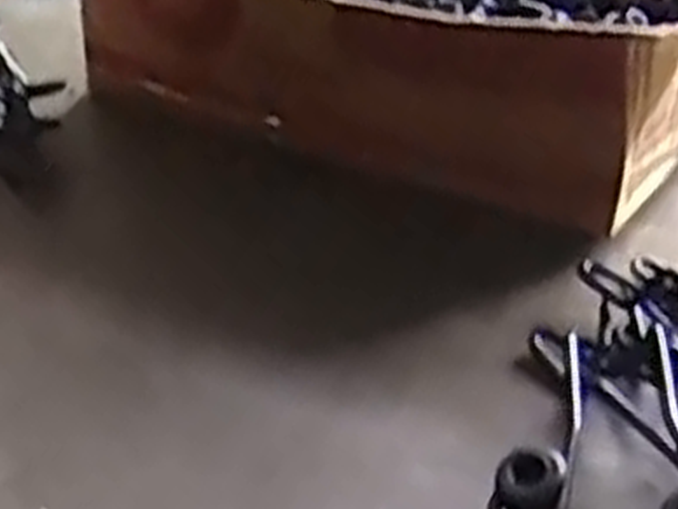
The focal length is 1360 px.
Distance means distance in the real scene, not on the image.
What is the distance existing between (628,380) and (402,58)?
0.230 metres

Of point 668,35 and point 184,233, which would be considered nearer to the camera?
point 668,35

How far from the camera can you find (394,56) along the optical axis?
791mm

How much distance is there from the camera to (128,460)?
0.646 m

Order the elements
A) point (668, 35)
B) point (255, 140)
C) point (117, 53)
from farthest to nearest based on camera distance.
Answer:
point (117, 53), point (255, 140), point (668, 35)

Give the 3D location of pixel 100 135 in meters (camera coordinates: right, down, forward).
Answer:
(-0.162, -0.081, 0.923)

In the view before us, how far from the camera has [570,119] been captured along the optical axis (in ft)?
2.512

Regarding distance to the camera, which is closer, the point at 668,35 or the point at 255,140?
the point at 668,35

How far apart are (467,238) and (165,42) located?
242 millimetres

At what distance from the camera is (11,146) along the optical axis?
0.910 m

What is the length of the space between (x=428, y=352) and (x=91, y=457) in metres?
0.216

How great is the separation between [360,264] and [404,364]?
7.9 centimetres

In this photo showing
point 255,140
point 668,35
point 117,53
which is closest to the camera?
point 668,35

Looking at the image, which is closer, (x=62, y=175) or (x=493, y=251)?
(x=493, y=251)

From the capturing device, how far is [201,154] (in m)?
0.856

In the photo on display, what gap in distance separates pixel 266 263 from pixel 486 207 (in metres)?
0.138

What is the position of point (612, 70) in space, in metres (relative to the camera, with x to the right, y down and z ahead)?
(0.150, -0.101, 0.737)

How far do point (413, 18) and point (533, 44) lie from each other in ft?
0.256

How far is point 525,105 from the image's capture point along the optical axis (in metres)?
0.772

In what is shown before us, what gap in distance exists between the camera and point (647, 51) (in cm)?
74.8

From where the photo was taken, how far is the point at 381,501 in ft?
2.082

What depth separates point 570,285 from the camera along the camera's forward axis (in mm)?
746

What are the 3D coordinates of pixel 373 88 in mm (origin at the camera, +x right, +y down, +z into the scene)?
(20, -99, 807)
